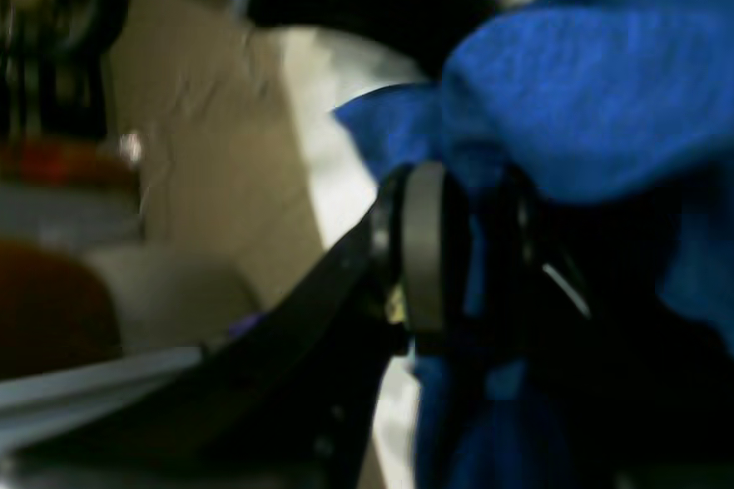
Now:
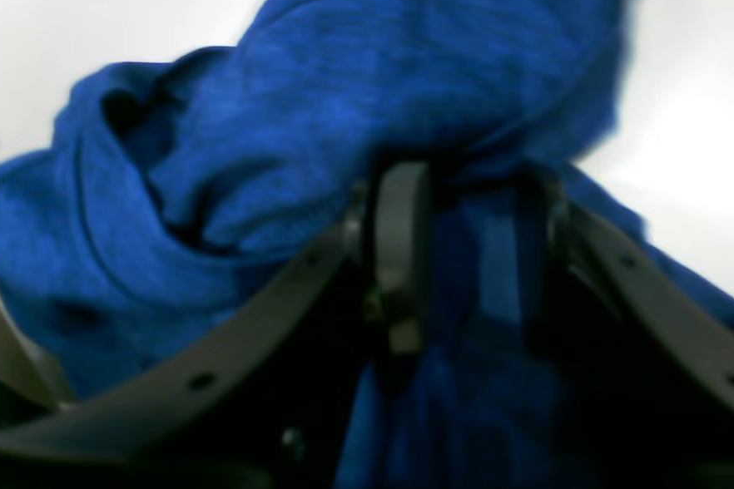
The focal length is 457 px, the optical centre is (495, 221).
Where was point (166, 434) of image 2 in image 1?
on the gripper
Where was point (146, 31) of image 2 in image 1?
out of view
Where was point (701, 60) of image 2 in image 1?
out of view
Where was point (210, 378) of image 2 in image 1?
on the gripper
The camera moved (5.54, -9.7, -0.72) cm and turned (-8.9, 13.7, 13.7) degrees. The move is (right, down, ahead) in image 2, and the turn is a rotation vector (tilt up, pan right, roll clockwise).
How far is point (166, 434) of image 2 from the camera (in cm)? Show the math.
Same point in image 1: it moves with the camera, so can't triangulate
Estimated depth ≈ 4.6 cm
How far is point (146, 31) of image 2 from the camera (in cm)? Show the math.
Same point in image 1: out of view, so can't triangulate
Estimated depth ≈ 16.0 cm
